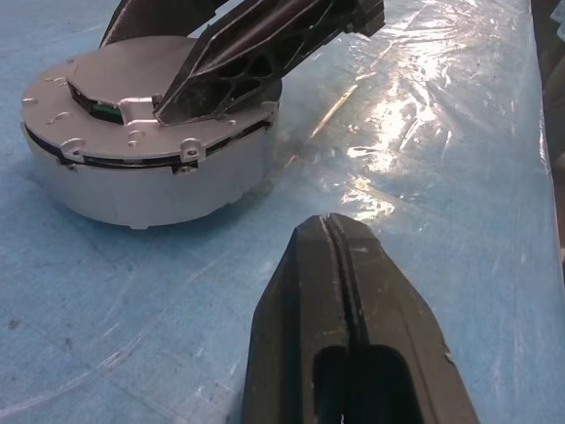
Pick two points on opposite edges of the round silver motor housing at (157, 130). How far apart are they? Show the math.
True span ≈ 7.9 cm
Opposite edges: (31, 151), (278, 110)
Span in pixels = √((278 - 31)² + (151 - 110)²) = 250 px
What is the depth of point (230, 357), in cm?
11.2
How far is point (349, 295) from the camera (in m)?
0.07
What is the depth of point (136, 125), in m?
0.12
